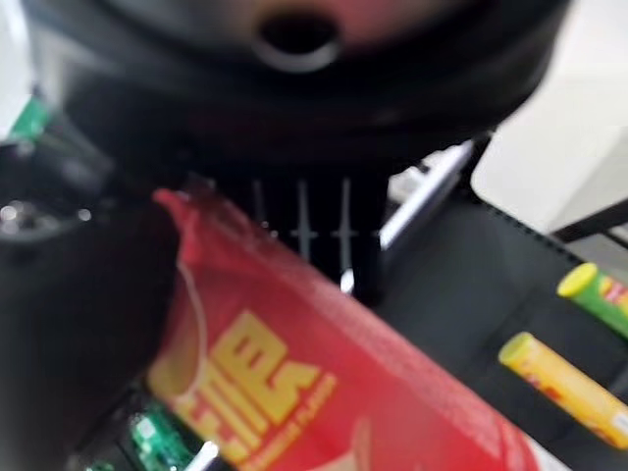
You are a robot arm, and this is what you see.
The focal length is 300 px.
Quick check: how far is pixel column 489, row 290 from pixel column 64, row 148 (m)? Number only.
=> 0.696
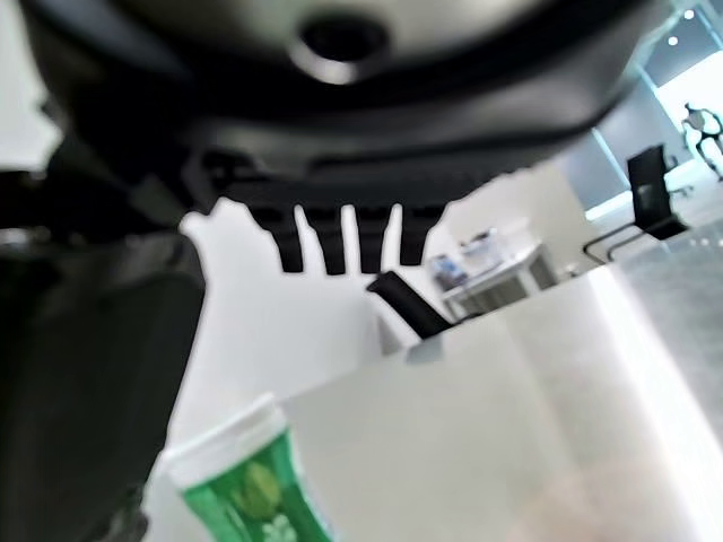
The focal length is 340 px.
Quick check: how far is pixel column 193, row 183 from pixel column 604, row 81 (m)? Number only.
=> 0.069
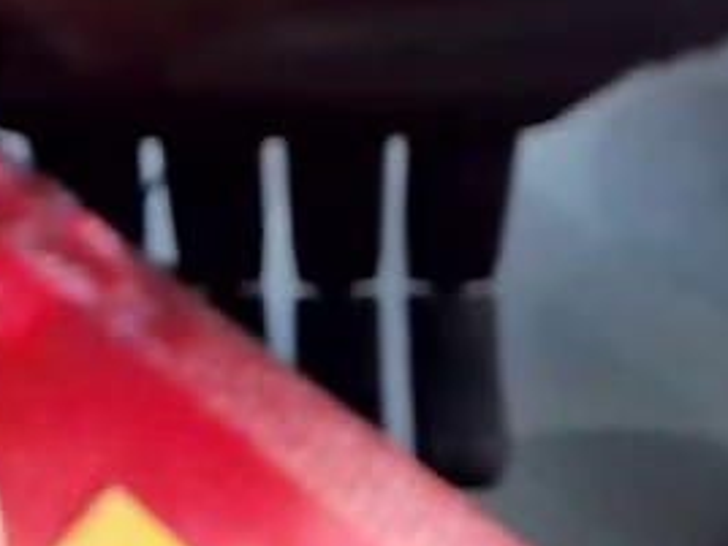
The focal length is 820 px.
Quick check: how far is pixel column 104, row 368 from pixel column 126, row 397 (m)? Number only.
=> 0.004
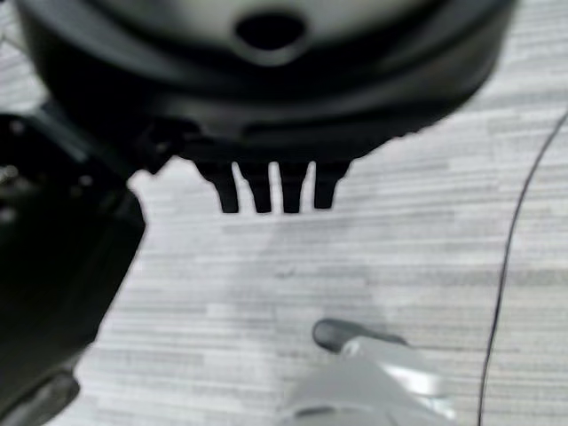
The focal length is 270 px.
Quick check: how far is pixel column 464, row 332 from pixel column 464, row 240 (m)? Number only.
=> 0.185
